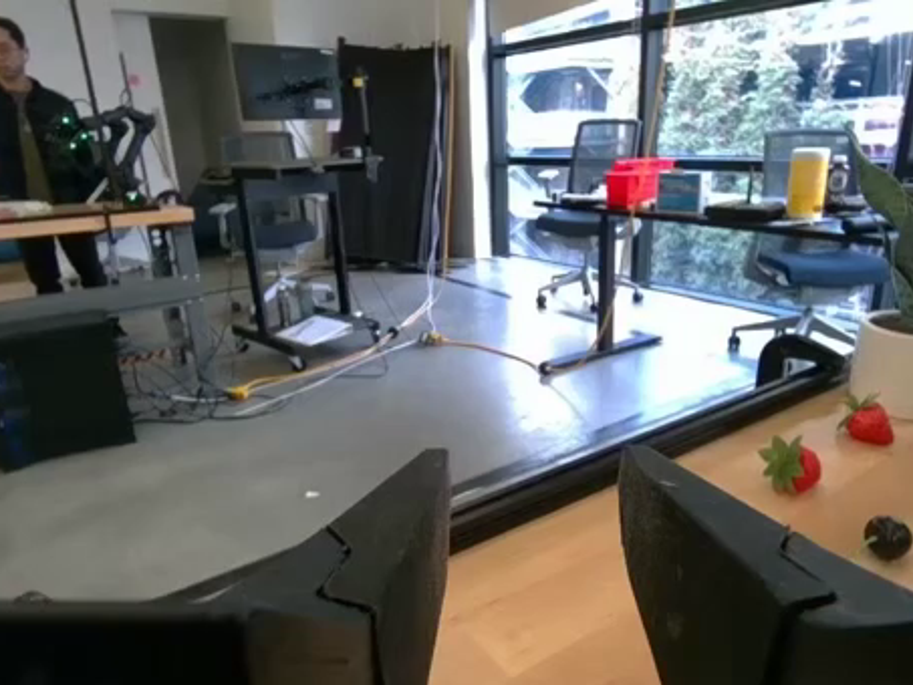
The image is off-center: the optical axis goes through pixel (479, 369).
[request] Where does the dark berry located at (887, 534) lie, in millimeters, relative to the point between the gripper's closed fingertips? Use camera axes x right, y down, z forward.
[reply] (233, 80, 275)
